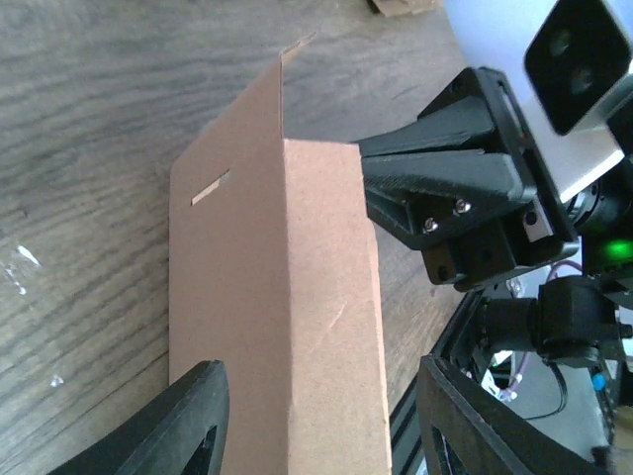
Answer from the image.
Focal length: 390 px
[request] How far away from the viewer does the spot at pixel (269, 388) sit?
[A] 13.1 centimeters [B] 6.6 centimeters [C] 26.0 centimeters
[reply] A
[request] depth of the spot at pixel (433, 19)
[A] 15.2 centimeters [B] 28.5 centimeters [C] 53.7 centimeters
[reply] C
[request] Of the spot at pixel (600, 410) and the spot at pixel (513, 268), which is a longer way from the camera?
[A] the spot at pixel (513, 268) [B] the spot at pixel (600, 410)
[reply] B
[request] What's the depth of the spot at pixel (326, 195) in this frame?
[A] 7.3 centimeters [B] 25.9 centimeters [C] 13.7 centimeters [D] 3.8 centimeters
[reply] C
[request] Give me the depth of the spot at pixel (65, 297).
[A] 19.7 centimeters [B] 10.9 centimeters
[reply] A
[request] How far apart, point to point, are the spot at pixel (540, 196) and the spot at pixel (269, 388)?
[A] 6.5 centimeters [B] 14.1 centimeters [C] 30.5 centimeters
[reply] B
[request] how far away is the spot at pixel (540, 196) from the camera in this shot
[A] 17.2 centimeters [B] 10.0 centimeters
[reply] A
